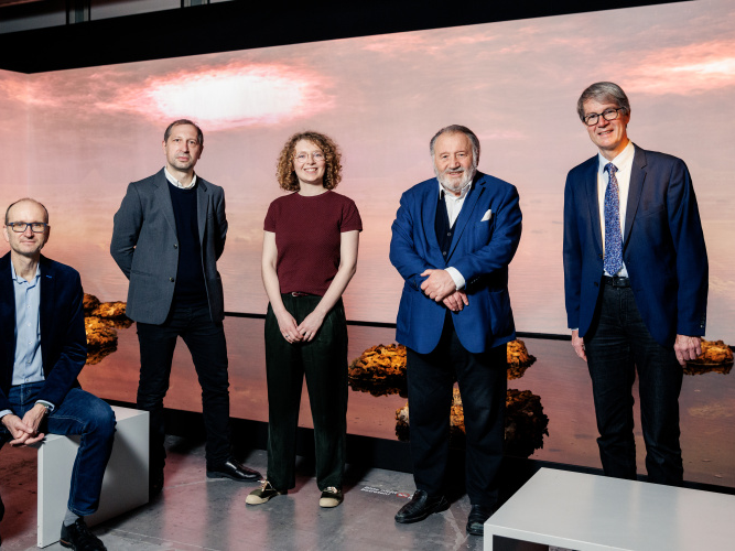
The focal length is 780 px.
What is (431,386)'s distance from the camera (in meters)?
2.93

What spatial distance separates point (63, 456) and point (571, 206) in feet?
6.59

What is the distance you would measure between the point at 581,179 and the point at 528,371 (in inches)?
112

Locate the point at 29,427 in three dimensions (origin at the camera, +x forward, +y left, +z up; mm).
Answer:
(2577, 1139, -510)

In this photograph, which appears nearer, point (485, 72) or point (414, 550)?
point (414, 550)

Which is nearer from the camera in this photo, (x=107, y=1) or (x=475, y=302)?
(x=475, y=302)

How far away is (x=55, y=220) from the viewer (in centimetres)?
855

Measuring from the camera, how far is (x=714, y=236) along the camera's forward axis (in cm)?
605

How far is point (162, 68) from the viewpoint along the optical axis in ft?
25.4

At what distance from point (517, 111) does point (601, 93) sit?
4.15m

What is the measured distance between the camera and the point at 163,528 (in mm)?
2858

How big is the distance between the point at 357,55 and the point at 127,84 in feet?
8.32

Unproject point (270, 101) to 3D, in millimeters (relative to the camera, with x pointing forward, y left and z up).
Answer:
(7386, 926, 1658)

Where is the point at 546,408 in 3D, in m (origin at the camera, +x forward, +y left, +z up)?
(4.38, -1.00, -0.74)

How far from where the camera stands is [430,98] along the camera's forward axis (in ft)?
22.4

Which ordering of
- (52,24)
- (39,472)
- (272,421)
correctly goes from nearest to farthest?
(39,472) < (272,421) < (52,24)

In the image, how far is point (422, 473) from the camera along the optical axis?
300 centimetres

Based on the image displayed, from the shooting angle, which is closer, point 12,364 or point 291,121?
point 12,364

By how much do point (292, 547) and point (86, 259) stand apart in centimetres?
656

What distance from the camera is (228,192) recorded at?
25.4 ft

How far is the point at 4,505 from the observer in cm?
302

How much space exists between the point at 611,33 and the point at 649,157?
392 cm

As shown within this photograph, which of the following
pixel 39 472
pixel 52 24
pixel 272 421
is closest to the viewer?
pixel 39 472
